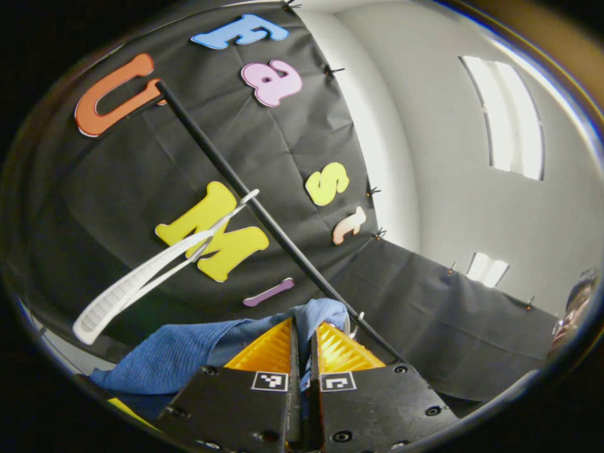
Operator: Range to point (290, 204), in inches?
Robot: approx. 30.8 inches
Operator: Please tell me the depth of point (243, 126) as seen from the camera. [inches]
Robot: approx. 21.6 inches
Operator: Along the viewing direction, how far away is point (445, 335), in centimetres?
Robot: approx. 54.6 centimetres
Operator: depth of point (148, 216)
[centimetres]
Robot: approx. 46.9 centimetres
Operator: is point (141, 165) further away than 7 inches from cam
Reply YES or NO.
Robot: YES
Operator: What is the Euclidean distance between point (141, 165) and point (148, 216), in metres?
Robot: approx. 0.172 metres
